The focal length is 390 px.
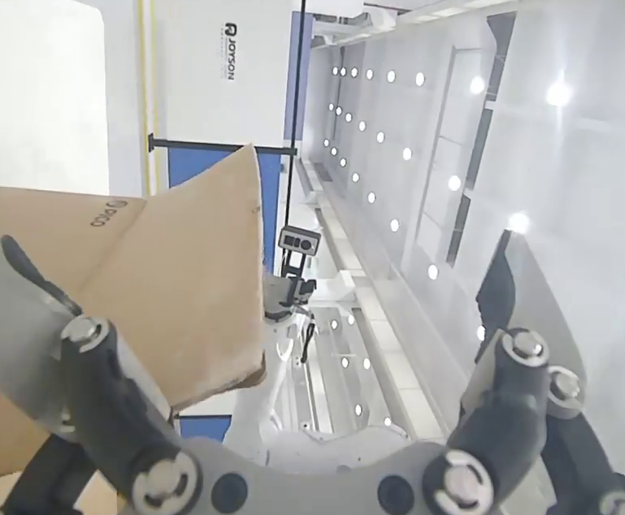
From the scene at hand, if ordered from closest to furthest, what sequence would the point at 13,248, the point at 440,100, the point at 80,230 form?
1. the point at 13,248
2. the point at 80,230
3. the point at 440,100

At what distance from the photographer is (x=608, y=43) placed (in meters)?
3.738

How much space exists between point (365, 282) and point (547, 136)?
3.747m

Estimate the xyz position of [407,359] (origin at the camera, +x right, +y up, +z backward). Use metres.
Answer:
(1.492, -1.592, -6.243)

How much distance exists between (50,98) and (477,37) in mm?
5940

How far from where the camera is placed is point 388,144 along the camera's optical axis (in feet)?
22.646

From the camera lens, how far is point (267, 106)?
2.889 metres

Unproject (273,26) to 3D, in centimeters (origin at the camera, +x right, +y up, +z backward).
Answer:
(-28.0, 164.5, -261.4)

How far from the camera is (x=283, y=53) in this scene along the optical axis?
8.895 feet

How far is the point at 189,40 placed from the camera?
101.92 inches

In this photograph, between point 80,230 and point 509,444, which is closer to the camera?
point 509,444

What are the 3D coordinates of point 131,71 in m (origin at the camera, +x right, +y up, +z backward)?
(-1.219, 1.246, -2.476)

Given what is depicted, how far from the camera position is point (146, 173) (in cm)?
298.4

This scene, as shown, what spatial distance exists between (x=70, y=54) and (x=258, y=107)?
8.365ft

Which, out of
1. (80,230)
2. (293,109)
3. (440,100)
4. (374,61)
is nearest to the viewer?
(80,230)

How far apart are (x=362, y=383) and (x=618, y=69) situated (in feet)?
17.130

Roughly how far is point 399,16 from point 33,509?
269.91 inches

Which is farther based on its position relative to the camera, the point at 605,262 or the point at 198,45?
the point at 605,262

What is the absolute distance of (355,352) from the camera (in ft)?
21.232

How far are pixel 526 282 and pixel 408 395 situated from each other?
6160 millimetres

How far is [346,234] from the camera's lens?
24.983 feet

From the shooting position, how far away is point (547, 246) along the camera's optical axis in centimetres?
451.3
